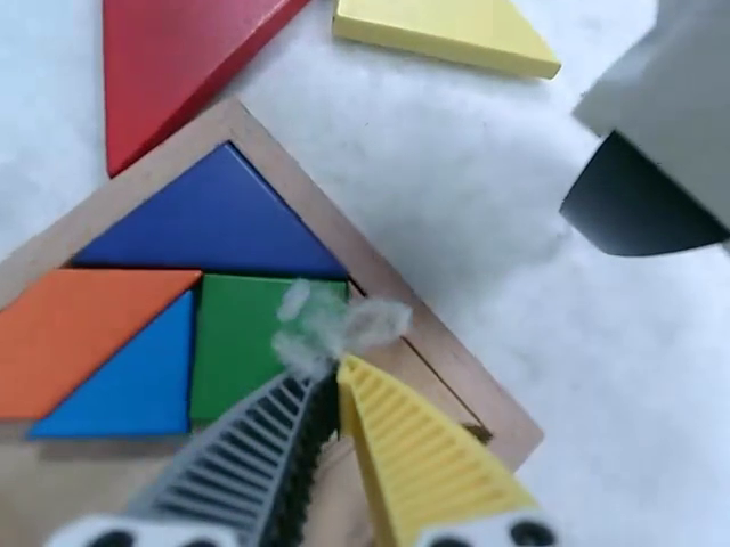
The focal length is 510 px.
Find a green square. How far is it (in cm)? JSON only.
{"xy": [246, 342], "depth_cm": 12.4}
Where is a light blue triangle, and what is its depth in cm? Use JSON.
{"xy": [131, 382], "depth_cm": 12.0}
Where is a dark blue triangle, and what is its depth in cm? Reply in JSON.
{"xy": [216, 215], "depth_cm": 13.1}
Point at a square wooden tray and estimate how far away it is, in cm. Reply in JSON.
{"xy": [378, 267], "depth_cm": 13.4}
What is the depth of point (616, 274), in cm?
15.0
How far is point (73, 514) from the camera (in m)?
0.121
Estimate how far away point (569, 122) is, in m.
0.160
